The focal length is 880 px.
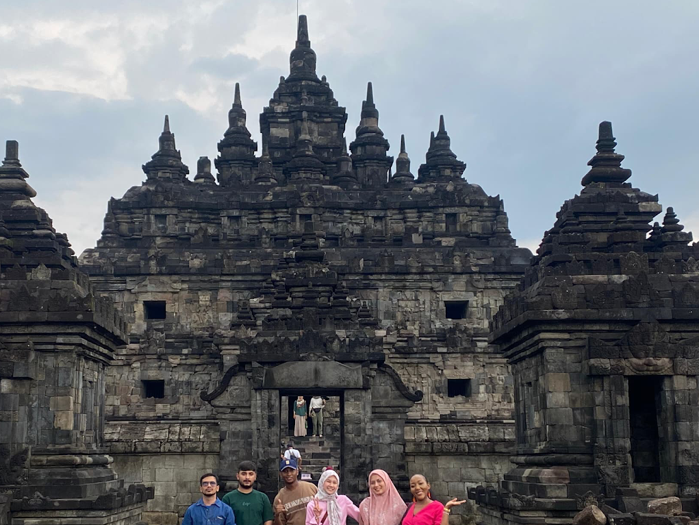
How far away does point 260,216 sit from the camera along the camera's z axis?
35480mm

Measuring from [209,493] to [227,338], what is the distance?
2096cm

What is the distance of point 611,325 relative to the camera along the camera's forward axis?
13747 millimetres

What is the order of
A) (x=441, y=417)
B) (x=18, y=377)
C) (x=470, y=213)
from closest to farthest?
(x=18, y=377) → (x=441, y=417) → (x=470, y=213)

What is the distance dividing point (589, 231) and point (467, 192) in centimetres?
2023

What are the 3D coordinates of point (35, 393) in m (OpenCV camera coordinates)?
(-4.71, 1.96, 12.94)

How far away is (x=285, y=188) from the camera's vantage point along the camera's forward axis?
35.9 meters

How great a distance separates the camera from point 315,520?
7.92 meters

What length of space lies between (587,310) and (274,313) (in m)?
10.3

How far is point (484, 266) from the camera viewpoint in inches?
1214

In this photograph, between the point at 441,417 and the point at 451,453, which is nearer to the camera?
the point at 451,453

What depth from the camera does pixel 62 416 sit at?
12.9m

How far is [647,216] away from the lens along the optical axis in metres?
16.4

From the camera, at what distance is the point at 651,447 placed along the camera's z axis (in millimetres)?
14407

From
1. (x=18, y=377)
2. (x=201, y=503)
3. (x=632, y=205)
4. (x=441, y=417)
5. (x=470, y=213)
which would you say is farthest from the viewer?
(x=470, y=213)

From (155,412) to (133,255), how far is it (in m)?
5.98

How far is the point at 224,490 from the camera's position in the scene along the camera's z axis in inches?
644

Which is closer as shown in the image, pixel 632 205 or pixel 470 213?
pixel 632 205

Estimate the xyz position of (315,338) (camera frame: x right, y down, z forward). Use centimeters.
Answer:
(-68, 150, 1731)

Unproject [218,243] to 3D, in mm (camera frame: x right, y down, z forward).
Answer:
(-4813, -688, 32188)

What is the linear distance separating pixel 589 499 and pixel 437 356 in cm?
1711

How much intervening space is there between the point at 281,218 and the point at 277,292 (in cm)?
1219
